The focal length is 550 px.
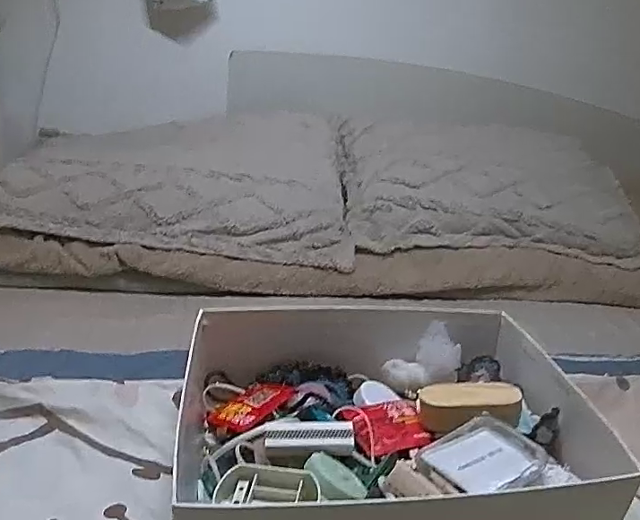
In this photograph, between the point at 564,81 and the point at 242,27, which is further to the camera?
the point at 564,81

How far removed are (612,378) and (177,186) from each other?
0.73 meters

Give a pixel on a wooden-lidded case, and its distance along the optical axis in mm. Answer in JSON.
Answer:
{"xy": [467, 405], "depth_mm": 410}

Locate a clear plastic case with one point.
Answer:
(481,463)

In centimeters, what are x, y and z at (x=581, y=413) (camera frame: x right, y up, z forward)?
(20.9, -10.8, 39.0)

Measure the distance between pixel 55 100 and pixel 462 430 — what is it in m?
1.17

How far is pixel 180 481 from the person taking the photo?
0.29 m

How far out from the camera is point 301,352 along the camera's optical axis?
1.715ft

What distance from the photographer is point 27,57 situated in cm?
111.3

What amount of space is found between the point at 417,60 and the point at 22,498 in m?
1.20

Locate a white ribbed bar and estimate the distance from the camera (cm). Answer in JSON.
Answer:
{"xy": [307, 437], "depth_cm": 37.6}

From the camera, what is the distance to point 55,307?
78.0 cm

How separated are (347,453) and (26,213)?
28.41 inches

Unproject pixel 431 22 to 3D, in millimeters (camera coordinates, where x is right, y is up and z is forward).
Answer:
(271, 580, 1223)

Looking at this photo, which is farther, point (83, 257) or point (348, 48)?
point (348, 48)

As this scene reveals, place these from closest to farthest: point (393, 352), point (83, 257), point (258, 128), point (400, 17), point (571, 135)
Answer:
point (393, 352), point (83, 257), point (258, 128), point (400, 17), point (571, 135)

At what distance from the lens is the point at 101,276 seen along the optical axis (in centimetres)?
85.2

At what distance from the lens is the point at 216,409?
1.529ft

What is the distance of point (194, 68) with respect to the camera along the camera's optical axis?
46.67 inches

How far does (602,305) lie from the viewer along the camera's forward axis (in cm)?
98.8
